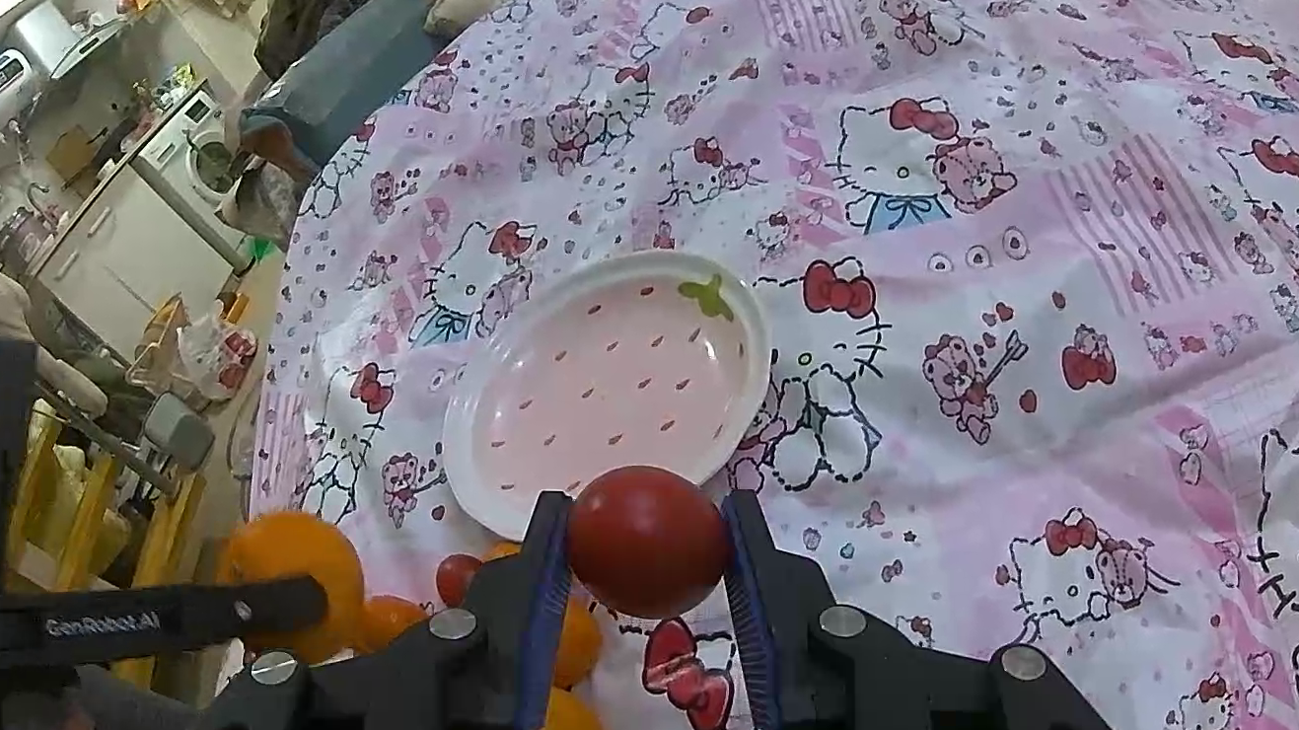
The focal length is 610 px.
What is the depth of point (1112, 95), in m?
0.270
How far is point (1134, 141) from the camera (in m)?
0.248
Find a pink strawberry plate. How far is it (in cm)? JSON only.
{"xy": [641, 361], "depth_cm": 36.5}
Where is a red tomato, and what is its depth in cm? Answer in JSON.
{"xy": [647, 539], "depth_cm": 9.7}
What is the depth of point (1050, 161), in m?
0.276
